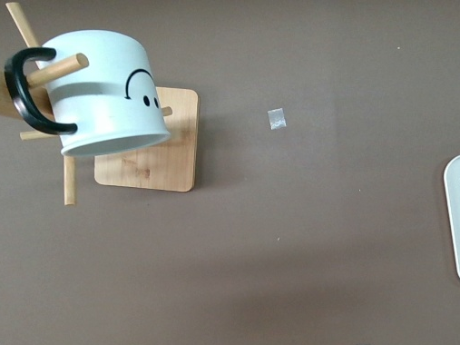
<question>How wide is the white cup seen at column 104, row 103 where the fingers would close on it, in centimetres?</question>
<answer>It measures about 10.7 cm.</answer>
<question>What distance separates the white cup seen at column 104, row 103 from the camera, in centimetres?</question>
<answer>27.9 cm or so.</answer>
